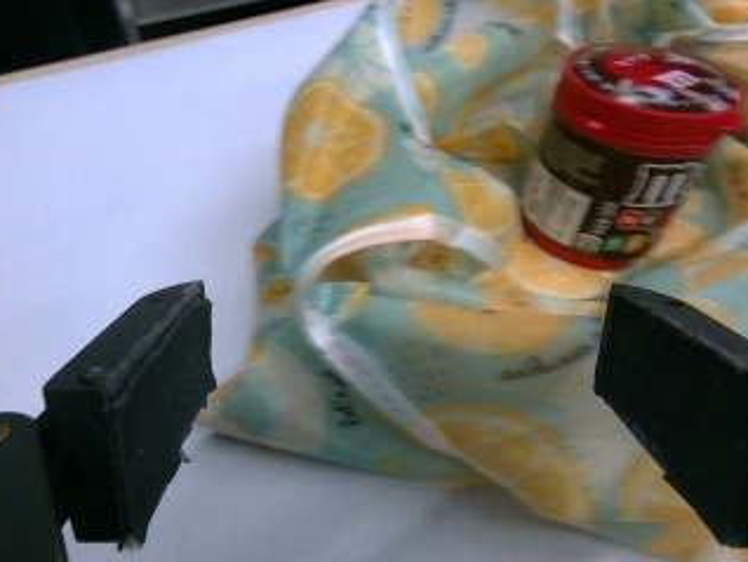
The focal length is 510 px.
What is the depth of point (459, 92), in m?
0.214
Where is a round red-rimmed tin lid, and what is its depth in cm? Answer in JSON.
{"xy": [640, 97], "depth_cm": 17.8}
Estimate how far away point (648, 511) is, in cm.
12.0
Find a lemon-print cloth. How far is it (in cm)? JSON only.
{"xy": [417, 375], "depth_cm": 12.8}
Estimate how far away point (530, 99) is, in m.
0.248
